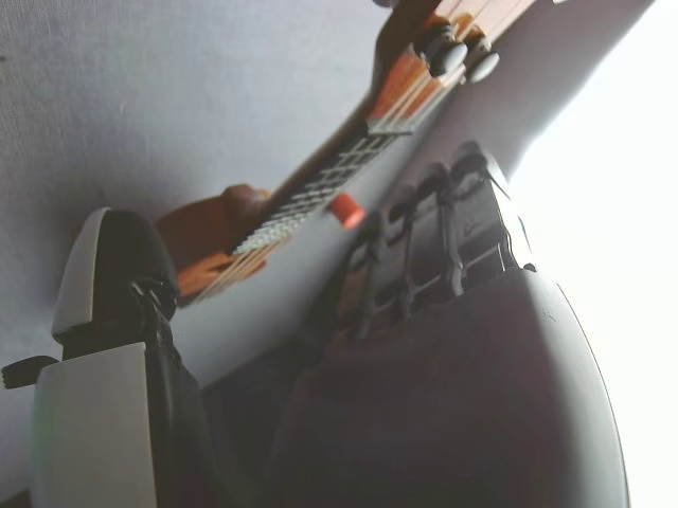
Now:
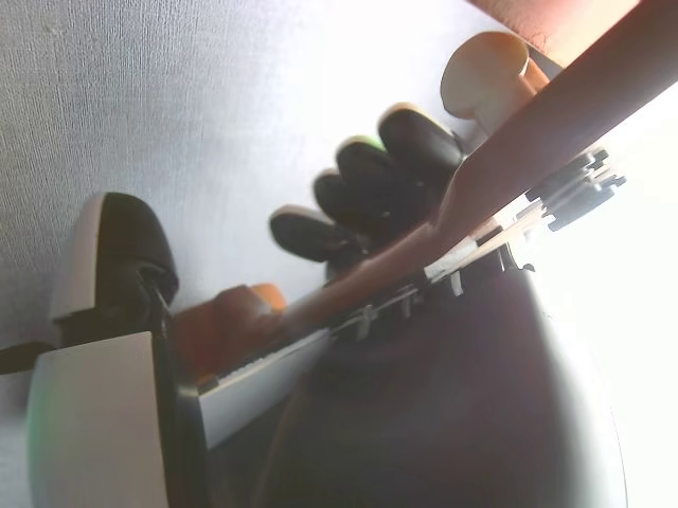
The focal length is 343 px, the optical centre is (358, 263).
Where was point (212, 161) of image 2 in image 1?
[213, 78]
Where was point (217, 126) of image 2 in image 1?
[218, 45]
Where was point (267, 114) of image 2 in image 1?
[261, 39]
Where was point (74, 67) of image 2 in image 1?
out of view
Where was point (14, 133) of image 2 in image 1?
[60, 30]
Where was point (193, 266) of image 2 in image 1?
[194, 179]
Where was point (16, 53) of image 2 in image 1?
out of view
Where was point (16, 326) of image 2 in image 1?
[47, 209]
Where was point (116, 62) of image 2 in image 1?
out of view
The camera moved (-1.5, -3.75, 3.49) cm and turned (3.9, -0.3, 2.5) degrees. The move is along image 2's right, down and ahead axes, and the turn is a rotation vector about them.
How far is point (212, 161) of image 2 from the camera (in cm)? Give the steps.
In image 1: (213, 78)
Lens distortion: small
Without the rotation = (213, 78) rotated by (-3.9, 0.3, -2.5) degrees = (213, 114)
Parallax in y = 114 - 161 = -47 px
Pixels from centre = 114 - 263 = -149 px
Depth = (focal length * move down - pixels from centre * move ahead) / parallax = (343 * (-3.75) - (-149) * 3.49) / (-47) = (-1286.25 - (-520.01)) / (-47) = -766.24 / (-47) = 16.3 cm
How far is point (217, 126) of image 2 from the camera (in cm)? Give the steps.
In image 1: (218, 45)
Lens distortion: small
Without the rotation = (218, 45) rotated by (-3.9, 0.3, -2.5) degrees = (217, 83)
Parallax in y = 83 - 126 = -43 px
Pixels from centre = 83 - 263 = -180 px
Depth = (focal length * move down - pixels from centre * move ahead) / parallax = (343 * (-3.75) - (-180) * 3.49) / (-43) = (-1286.25 - (-628.2)) / (-43) = -658.05 / (-43) = 15.3 cm
